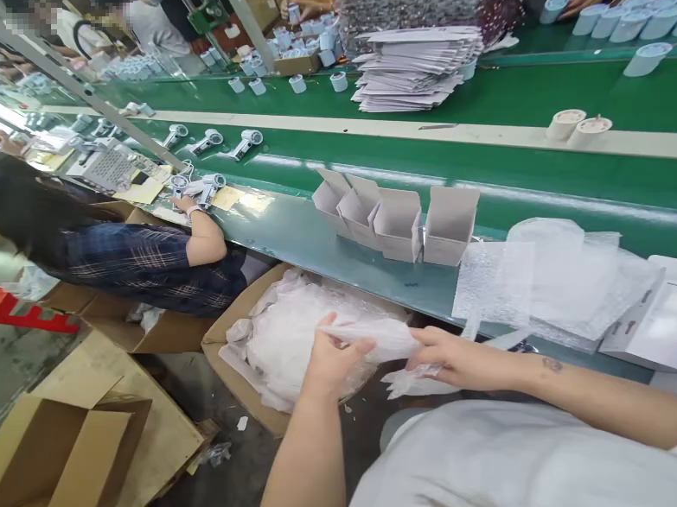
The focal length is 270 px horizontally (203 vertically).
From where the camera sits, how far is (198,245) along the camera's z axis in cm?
74.7

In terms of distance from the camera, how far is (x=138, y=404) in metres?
1.18

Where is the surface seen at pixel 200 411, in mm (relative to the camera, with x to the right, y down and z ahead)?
(-743, 1119, 1303)

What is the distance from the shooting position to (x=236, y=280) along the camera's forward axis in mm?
1019

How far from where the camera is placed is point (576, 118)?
674 millimetres

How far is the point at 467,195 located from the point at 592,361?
0.46 meters

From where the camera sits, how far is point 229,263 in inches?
39.32

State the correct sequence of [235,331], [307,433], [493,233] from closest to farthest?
[307,433] < [493,233] < [235,331]

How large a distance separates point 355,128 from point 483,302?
0.81m

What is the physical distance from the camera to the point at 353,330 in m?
0.36

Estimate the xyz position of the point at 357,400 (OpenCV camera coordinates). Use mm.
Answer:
(85, 882, 1153)

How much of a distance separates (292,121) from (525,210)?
0.89 metres

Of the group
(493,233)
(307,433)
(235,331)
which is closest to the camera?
(307,433)

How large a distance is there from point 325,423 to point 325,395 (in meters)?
0.04

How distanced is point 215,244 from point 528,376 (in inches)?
30.51

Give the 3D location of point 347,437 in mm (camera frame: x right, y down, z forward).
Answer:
(39, 1140, 1171)

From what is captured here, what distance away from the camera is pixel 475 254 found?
0.61 meters

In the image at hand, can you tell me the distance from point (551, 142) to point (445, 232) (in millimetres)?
484

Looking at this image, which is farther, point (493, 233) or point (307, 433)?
point (493, 233)

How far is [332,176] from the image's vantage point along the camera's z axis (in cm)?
59.2

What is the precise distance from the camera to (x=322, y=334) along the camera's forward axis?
1.233 feet
